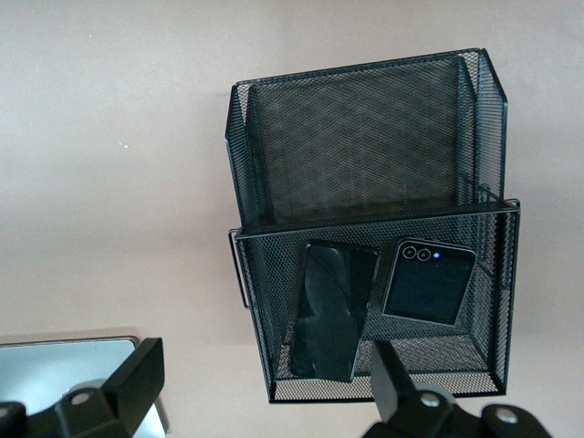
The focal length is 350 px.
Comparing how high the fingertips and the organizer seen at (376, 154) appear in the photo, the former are lower.
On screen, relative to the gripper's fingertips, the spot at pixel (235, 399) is lower.
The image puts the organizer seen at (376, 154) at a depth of 434 mm.
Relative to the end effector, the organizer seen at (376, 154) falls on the right.
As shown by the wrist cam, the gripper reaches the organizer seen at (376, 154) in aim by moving up.
